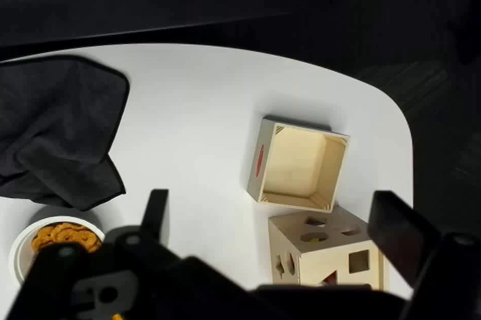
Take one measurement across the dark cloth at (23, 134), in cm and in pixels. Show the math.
Real size ≈ 20.9 cm
Edge pixels: (21, 198), (27, 60)
Apparent size = √((27 - 21)² + (198 - 60)²) = 138 px
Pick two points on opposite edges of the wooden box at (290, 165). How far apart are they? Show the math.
Real size ≈ 14.3 cm
Edge pixels: (253, 158), (338, 176)
Apparent size = √((338 - 253)² + (176 - 158)²) = 87 px
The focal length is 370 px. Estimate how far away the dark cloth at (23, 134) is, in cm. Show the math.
Distance from the camera = focal length × real size / apparent size = 370 × 20.9 / 138 = 56.0 cm
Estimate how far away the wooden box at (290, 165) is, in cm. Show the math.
Distance from the camera = focal length × real size / apparent size = 370 × 14.3 / 87 = 60.8 cm
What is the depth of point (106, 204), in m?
0.62
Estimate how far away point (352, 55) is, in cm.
140.8
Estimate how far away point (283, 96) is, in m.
0.63
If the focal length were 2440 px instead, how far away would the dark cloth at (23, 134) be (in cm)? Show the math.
Distance from the camera = focal length × real size / apparent size = 2440 × 20.9 / 138 = 369.5 cm
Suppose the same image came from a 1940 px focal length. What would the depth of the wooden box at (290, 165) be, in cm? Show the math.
Distance from the camera = focal length × real size / apparent size = 1940 × 14.3 / 87 = 318.9 cm
